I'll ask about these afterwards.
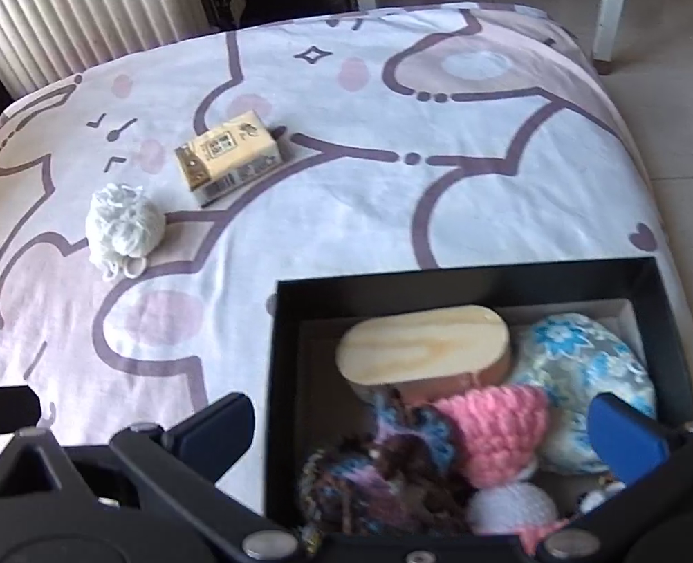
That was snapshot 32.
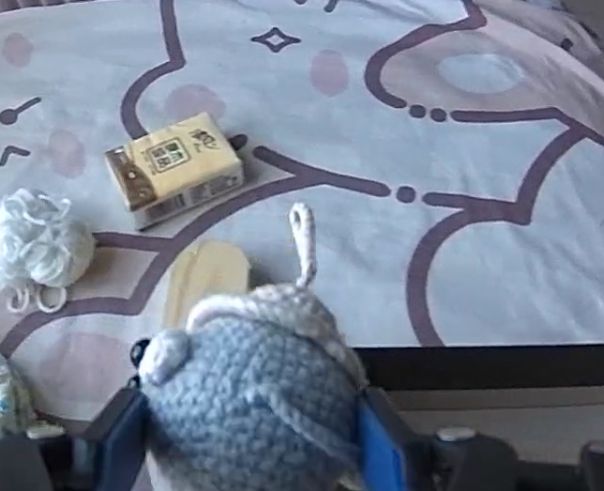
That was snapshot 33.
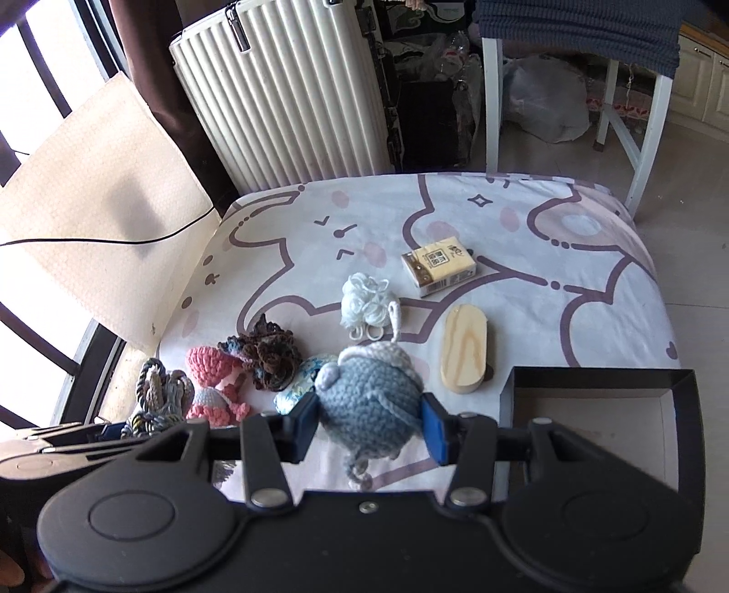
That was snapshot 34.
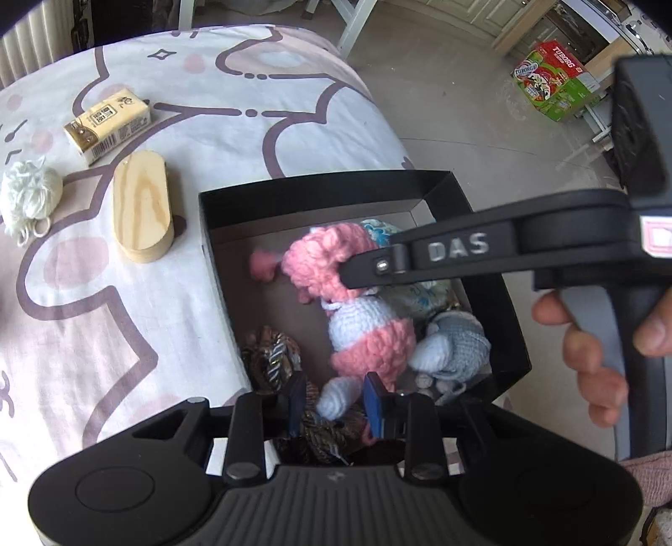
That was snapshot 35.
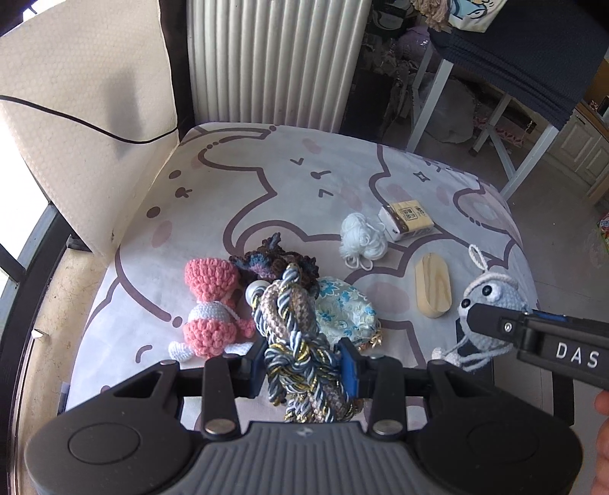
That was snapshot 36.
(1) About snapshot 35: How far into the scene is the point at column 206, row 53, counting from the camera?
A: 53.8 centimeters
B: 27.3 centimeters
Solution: B: 27.3 centimeters
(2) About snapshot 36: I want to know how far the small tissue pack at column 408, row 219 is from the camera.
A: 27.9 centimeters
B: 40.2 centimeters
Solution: B: 40.2 centimeters
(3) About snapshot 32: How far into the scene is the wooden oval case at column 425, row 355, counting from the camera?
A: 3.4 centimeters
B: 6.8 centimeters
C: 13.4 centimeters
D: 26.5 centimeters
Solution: D: 26.5 centimeters
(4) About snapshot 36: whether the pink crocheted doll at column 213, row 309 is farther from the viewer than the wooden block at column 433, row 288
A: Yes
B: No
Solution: B: No
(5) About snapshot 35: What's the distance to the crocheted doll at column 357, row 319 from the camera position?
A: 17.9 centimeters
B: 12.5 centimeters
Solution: A: 17.9 centimeters
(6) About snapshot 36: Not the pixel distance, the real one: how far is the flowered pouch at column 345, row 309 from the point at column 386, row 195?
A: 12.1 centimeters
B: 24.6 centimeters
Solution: B: 24.6 centimeters
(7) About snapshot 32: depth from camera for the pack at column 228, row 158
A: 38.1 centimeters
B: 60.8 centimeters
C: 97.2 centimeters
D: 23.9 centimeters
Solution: A: 38.1 centimeters
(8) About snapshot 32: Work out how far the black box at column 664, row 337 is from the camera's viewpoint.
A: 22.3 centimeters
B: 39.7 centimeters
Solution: A: 22.3 centimeters
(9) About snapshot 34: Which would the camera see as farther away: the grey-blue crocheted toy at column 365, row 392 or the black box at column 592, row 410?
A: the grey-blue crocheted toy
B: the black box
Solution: B: the black box
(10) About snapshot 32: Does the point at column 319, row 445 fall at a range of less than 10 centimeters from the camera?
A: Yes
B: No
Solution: B: No
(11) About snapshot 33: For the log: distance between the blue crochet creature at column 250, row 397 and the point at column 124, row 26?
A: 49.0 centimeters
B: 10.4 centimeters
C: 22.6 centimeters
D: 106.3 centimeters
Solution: A: 49.0 centimeters
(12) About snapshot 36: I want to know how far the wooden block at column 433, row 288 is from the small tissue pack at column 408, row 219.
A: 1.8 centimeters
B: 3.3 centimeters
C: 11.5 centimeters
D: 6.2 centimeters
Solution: C: 11.5 centimeters
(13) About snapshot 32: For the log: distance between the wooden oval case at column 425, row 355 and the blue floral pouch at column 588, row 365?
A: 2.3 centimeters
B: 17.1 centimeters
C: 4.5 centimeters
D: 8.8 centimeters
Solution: D: 8.8 centimeters
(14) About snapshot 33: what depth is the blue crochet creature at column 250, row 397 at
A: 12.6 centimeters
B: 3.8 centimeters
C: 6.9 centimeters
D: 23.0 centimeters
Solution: A: 12.6 centimeters
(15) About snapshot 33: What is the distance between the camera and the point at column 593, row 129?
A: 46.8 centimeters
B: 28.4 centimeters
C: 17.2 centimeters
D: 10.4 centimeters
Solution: A: 46.8 centimeters
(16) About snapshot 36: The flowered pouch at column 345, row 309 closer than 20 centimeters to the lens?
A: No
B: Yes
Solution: A: No
